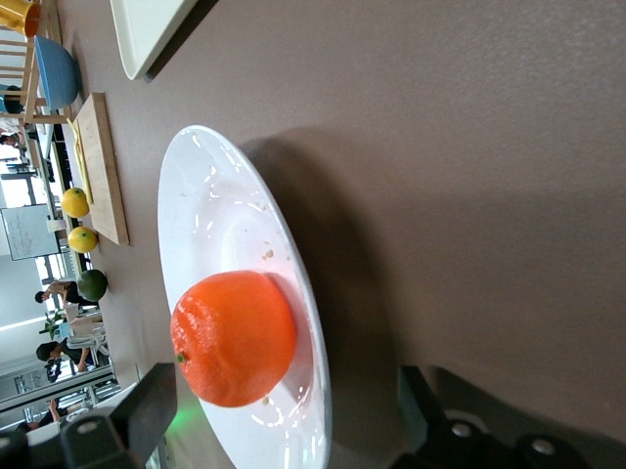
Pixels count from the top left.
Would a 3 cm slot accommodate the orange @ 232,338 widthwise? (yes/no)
no

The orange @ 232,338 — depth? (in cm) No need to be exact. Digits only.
18

